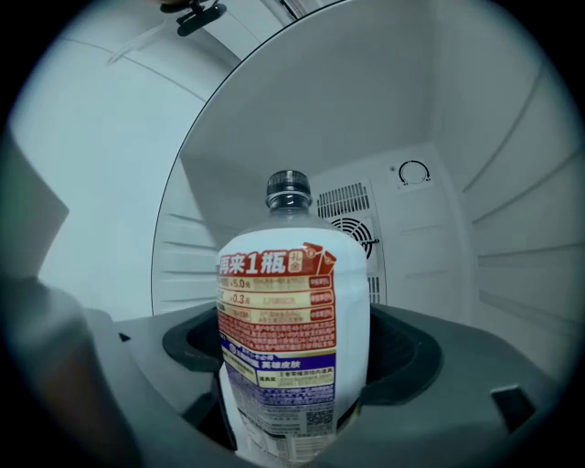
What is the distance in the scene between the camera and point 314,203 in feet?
0.823

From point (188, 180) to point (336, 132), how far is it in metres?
0.236

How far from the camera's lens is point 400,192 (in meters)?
0.168

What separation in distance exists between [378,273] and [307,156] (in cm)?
21.0

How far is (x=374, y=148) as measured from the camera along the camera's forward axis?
17.8 centimetres

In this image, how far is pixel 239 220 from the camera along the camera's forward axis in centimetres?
25.7

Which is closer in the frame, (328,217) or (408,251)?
(408,251)

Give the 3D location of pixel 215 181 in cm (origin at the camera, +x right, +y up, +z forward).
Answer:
(-14.2, 9.4, 22.2)

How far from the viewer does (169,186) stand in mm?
160

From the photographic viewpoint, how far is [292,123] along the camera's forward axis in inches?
5.91

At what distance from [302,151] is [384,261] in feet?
0.672

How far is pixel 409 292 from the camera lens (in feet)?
0.473

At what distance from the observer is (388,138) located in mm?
155

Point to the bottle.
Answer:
(288, 312)

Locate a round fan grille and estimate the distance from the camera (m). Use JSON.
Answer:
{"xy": [359, 232], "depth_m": 0.193}

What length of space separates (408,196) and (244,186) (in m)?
0.294

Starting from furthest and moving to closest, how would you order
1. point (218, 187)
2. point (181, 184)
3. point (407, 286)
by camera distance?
point (218, 187), point (181, 184), point (407, 286)

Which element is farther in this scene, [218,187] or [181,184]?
[218,187]

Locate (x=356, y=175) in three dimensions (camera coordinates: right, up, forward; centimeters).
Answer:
(10.5, 9.7, 21.2)
